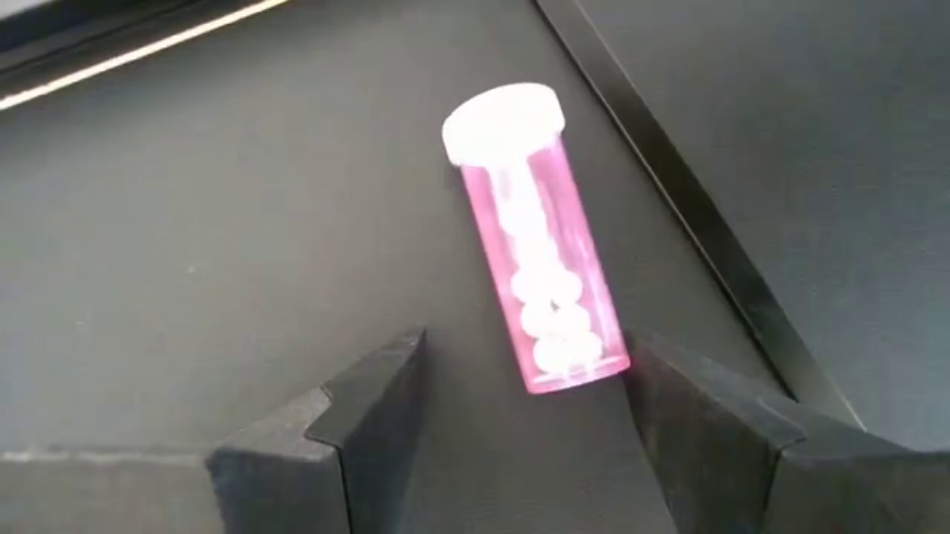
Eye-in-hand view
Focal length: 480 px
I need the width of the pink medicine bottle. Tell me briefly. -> Maybe 0.02 meters.
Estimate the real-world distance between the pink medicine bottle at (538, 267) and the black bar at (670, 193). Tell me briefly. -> About 0.05 meters apart.
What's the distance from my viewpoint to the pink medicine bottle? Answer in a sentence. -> I'd say 0.10 meters.
